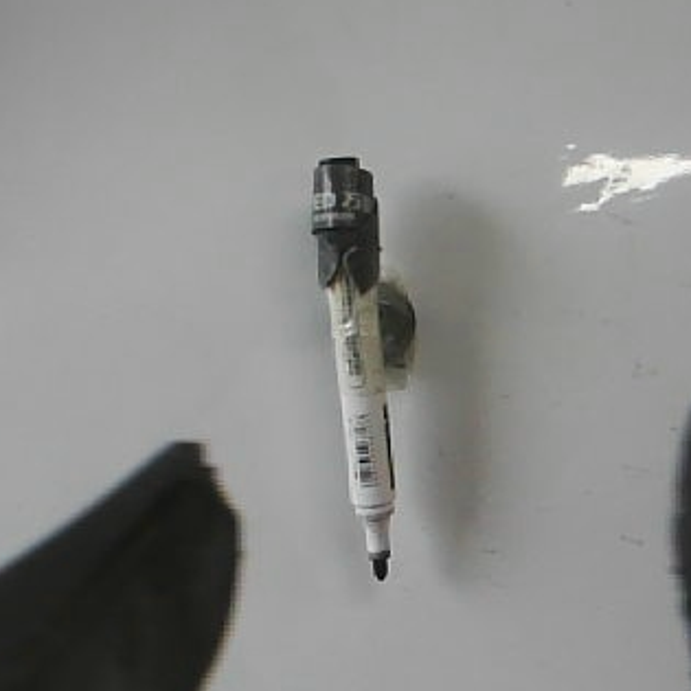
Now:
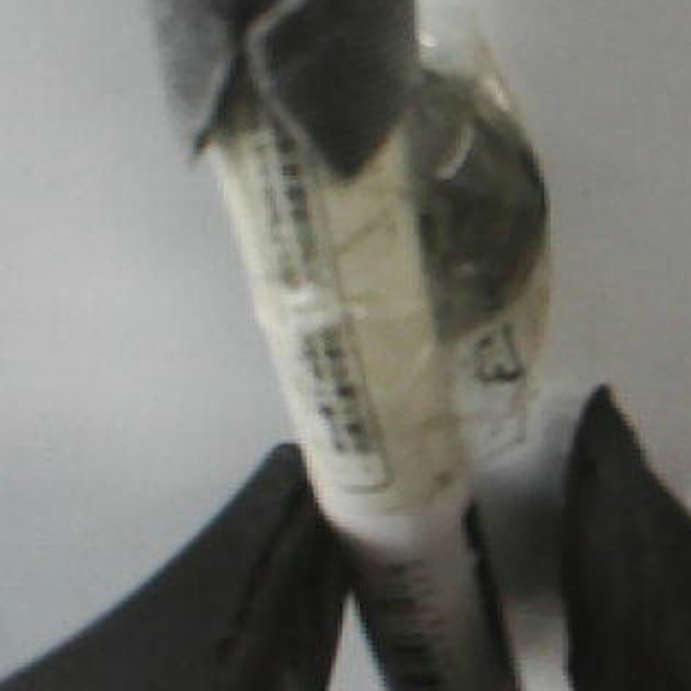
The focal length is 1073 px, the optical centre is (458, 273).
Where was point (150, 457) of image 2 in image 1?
[292, 425]
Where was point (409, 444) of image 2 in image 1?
[370, 375]
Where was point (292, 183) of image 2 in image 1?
[348, 294]
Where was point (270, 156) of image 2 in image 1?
[344, 287]
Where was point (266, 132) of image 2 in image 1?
[344, 281]
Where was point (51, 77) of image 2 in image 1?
[272, 295]
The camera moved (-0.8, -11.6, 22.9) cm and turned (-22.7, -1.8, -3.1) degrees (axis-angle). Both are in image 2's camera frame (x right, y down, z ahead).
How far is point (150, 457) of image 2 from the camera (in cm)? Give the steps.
Same point in image 1: (292, 425)
Lens distortion: small
With the camera's turn undone = (292, 425) rotated by (22.7, 1.8, 3.1) degrees = (327, -15)
Shift in y = -15 − 457 = -472 px
Pixels from centre = -15 − 273 = -288 px
Depth = (focal length × move down − pixels from centre × move ahead) ÷ shift = (1073 × (-11.6) − (-288) × 22.9) ÷ (-472) = (-12446.8 − (-6595.2)) ÷ (-472) = -5851.6 ÷ (-472) = 12.4 cm
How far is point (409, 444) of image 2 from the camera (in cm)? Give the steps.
Same point in image 1: (370, 375)
Lens distortion: small
With the camera's turn undone = (370, 375) rotated by (22.7, 1.8, 3.1) degrees = (408, -64)
Shift in y = -64 − 444 = -508 px
Pixels from centre = -64 − 273 = -337 px
Depth = (focal length × move down − pixels from centre × move ahead) ÷ shift = (1073 × (-11.6) − (-337) × 22.9) ÷ (-508) = (-12446.8 − (-7717.3)) ÷ (-508) = -4729.5 ÷ (-508) = 9.3 cm
